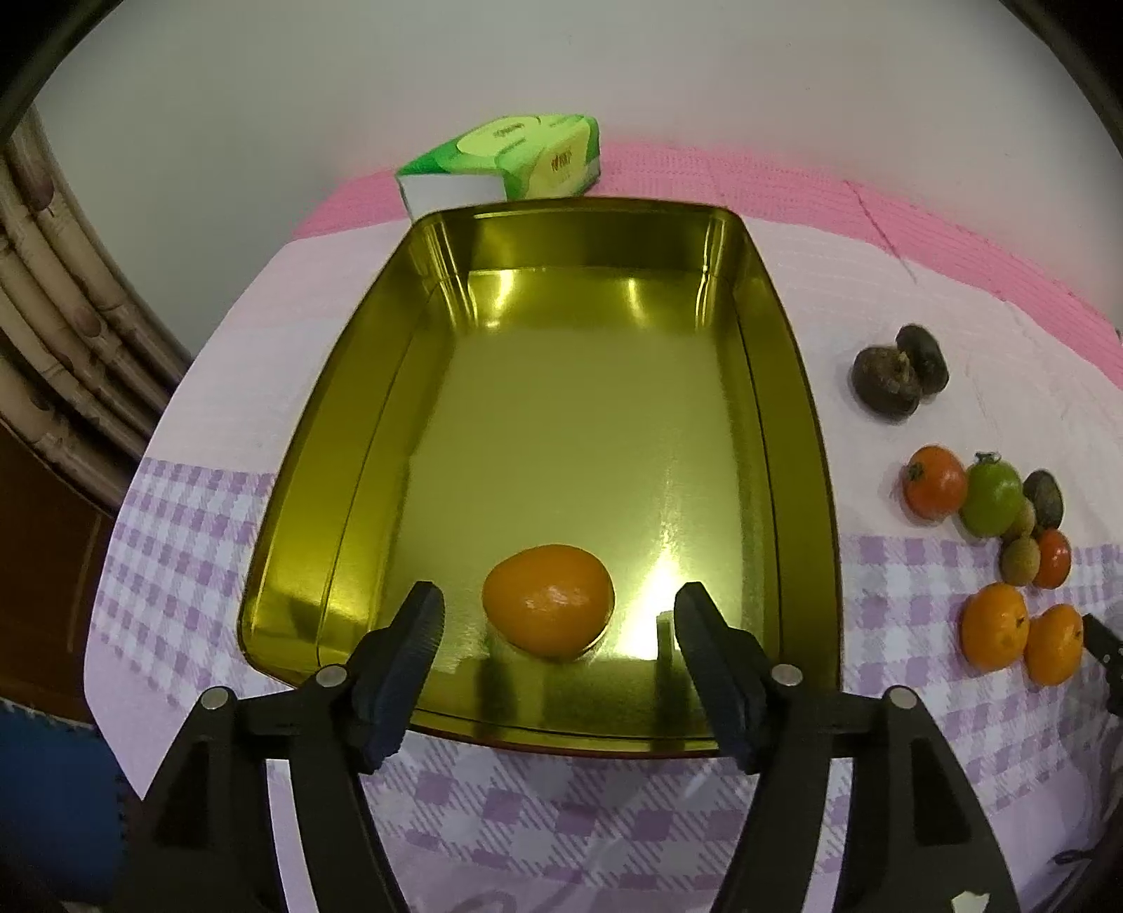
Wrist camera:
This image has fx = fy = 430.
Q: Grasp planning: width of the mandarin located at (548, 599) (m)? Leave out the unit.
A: 0.038
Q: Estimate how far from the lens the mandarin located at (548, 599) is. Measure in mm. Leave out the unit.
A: 120
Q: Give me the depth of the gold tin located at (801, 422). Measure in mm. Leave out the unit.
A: 126
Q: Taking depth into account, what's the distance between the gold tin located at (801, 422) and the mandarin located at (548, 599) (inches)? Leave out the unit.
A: 3.9
